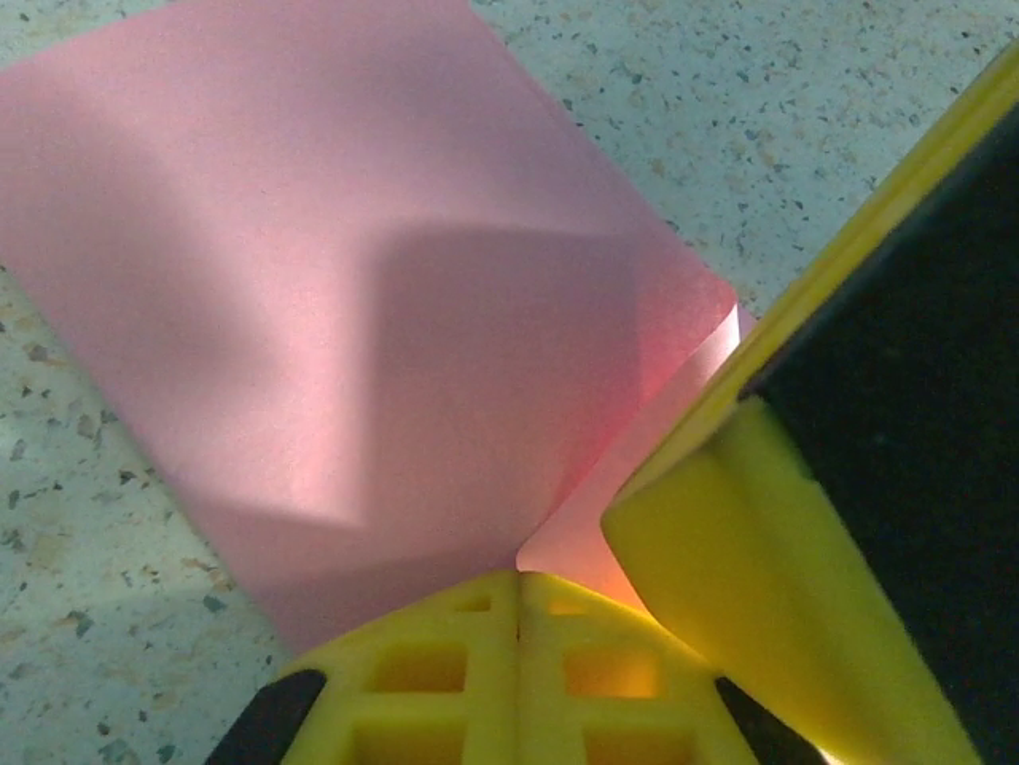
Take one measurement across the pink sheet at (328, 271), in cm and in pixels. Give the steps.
Physical size ≈ 9.8 cm
Edges: (125, 420), (556, 106)
Size in pixels = √((556 − 125)² + (420 − 106)²) = 533 px
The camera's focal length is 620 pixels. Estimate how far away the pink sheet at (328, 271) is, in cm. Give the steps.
Distance from the camera = focal length × physical size / size in pixels = 620 × 9.8 / 533 = 11.4 cm
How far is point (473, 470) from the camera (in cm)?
10.2
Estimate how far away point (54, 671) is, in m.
0.083
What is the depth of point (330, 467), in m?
0.098
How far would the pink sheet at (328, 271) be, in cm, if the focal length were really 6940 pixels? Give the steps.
Distance from the camera = focal length × physical size / size in pixels = 6940 × 9.8 / 533 = 127.6 cm
